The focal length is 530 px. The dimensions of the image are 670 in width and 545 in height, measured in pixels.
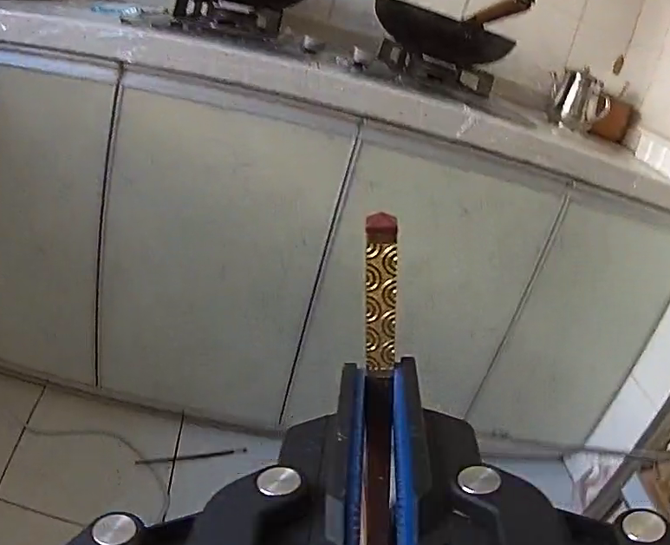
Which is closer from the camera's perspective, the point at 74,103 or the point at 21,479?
the point at 74,103

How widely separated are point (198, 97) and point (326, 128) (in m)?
0.21

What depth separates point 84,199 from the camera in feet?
2.76

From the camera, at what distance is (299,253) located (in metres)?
0.92

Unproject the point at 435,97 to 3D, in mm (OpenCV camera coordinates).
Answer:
(161, -283, 822)

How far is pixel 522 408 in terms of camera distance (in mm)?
1147

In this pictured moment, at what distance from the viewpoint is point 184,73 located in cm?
75.5

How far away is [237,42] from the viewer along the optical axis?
2.675ft

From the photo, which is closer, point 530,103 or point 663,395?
point 663,395

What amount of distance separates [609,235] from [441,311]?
365 mm

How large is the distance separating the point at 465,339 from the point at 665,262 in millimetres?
467

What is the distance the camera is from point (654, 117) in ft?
3.80

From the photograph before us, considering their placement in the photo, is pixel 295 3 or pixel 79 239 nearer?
pixel 79 239

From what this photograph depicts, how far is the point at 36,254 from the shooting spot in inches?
34.84

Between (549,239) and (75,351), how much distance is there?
3.149 ft

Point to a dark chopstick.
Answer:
(380, 293)

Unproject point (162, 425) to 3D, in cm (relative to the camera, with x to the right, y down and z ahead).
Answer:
(-38.0, 33.6, 109.6)

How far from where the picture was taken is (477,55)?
3.233ft
